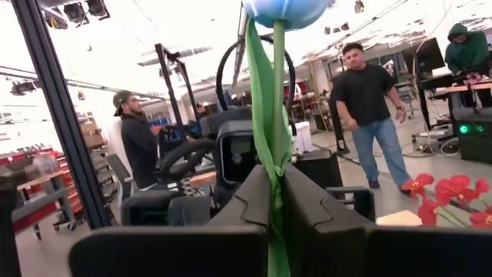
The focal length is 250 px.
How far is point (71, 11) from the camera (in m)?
3.290
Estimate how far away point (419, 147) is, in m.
3.618
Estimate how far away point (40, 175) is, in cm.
336.0
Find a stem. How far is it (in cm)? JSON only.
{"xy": [279, 30], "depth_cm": 9.7}
